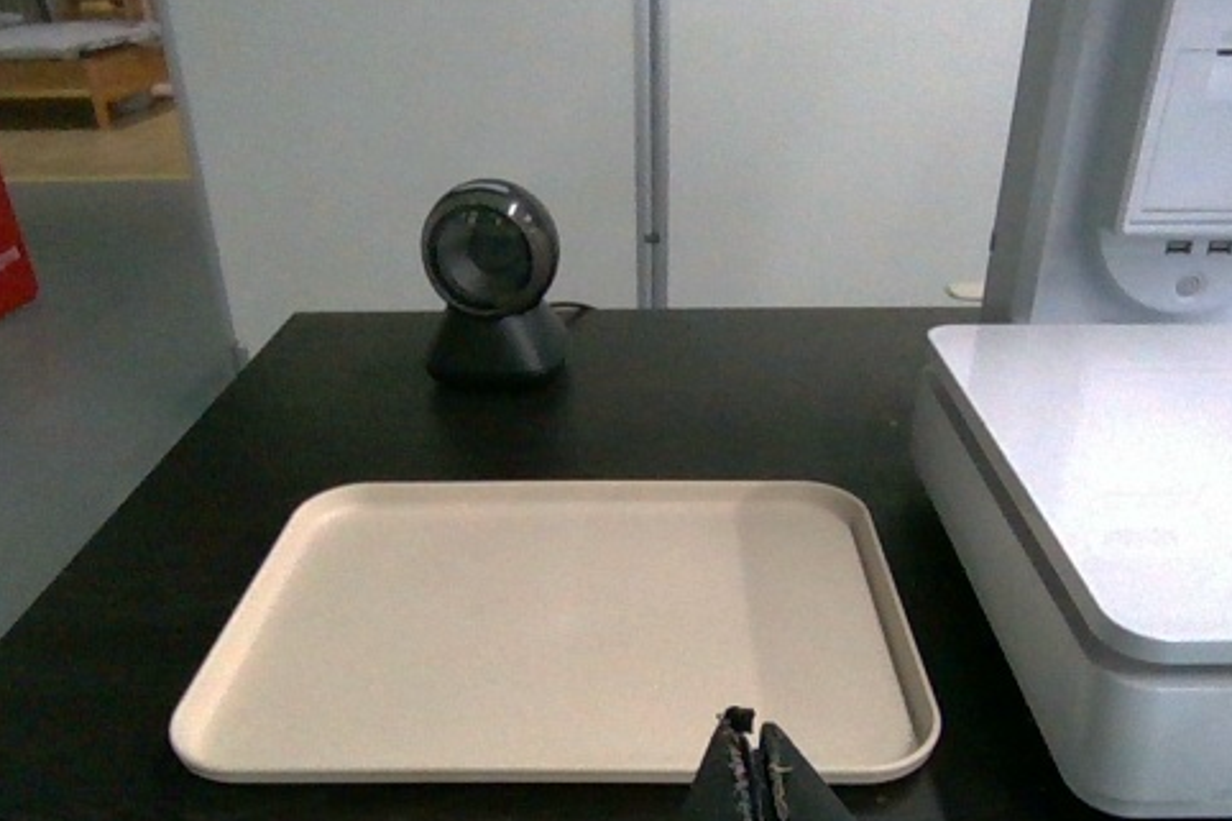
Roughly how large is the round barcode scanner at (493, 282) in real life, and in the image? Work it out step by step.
True size ≈ 13.5 cm
Endpoints: (489, 179), (498, 384)
Size in the image = √((498 − 489)² + (384 − 179)²) = 205 px
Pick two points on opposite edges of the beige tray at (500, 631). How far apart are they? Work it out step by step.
True size ≈ 30.3 cm
Endpoints: (223, 631), (908, 631)
Size in the image = 908 − 223 = 685 px
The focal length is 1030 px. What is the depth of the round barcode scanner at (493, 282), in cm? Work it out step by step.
Distance = focal length × true size ÷ size in the image = 1030 × 13.5 ÷ 205 = 67.8 cm
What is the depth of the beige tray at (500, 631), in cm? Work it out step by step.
Distance = focal length × true size ÷ size in the image = 1030 × 30.3 ÷ 685 = 45.6 cm
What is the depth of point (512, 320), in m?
0.708
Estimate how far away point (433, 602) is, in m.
0.497
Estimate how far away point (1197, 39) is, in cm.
52.2
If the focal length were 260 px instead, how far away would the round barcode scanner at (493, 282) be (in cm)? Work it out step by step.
Distance = focal length × true size ÷ size in the image = 260 × 13.5 ÷ 205 = 17.1 cm
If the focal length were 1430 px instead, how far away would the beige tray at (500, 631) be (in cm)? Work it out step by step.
Distance = focal length × true size ÷ size in the image = 1430 × 30.3 ÷ 685 = 63.3 cm
